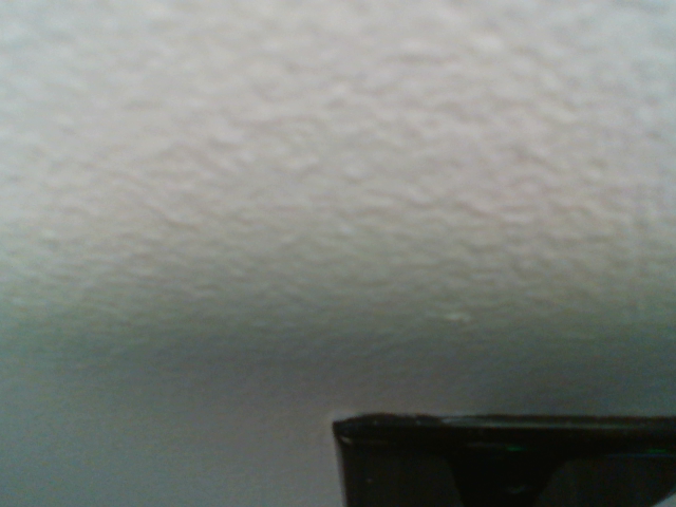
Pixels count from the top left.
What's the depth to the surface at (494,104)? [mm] 54 mm.
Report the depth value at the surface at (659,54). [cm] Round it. 5 cm.
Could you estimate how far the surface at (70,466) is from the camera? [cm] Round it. 13 cm.
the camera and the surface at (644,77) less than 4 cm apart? No.
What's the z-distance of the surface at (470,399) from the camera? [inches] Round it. 4 in.
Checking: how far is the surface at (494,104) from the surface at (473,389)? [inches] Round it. 2 in.
